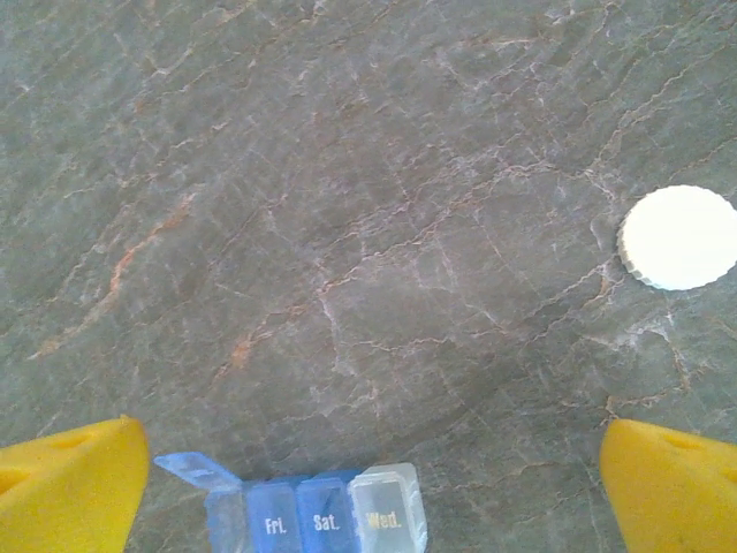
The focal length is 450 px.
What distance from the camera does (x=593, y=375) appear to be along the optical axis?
0.643 feet

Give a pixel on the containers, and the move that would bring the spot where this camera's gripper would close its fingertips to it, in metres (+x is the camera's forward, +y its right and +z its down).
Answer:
[311, 513], offset (0.120, -0.030, 0.079)

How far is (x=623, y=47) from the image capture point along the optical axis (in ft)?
0.67

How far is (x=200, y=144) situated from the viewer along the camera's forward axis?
286 mm

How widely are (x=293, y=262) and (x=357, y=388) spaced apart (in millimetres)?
79

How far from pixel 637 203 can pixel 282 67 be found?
0.679ft

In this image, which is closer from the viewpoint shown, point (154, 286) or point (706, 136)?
point (706, 136)

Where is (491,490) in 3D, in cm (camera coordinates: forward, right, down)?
(20.7, 5.5, 10.1)

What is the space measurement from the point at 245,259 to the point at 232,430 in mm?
99

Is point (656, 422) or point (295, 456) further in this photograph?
point (295, 456)

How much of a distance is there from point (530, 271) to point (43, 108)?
378mm

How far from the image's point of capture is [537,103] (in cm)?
21.4

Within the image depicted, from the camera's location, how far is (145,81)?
0.31 m

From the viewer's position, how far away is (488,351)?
21.3 centimetres

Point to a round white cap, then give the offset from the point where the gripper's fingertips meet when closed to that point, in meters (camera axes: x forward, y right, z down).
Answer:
[678, 239], offset (0.082, 0.120, -0.048)

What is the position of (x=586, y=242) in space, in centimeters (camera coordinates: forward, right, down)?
(20.2, 9.6, -1.4)

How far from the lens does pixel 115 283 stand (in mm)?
302

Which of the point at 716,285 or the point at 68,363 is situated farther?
the point at 68,363

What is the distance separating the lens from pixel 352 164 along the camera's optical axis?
9.71 inches
